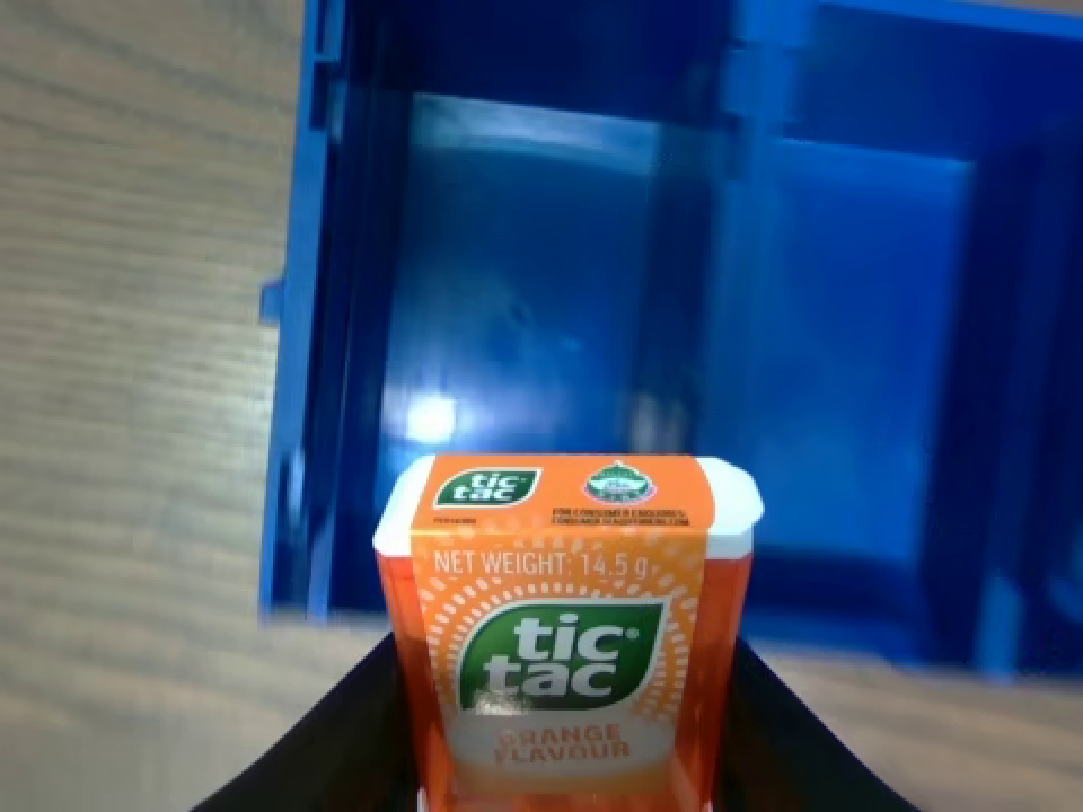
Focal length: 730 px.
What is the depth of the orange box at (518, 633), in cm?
7.3
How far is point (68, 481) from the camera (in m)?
0.238
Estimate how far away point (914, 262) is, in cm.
23.8
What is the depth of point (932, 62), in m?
0.173
